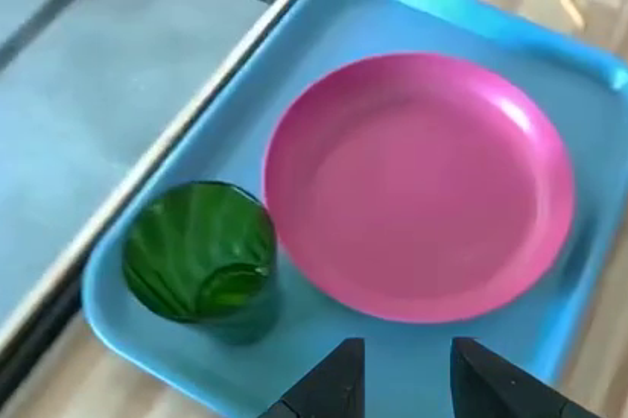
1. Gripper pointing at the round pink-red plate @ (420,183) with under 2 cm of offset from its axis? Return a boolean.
false
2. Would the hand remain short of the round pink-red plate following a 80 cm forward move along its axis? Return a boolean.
false
